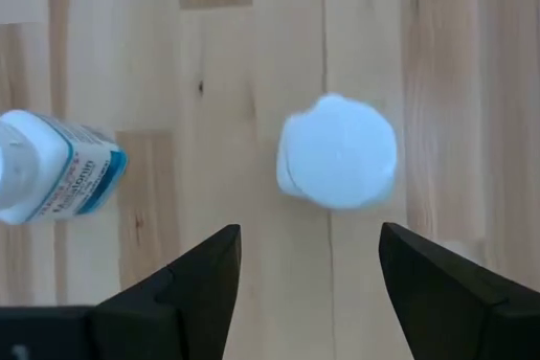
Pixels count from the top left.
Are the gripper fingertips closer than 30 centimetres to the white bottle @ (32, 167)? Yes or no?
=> Yes
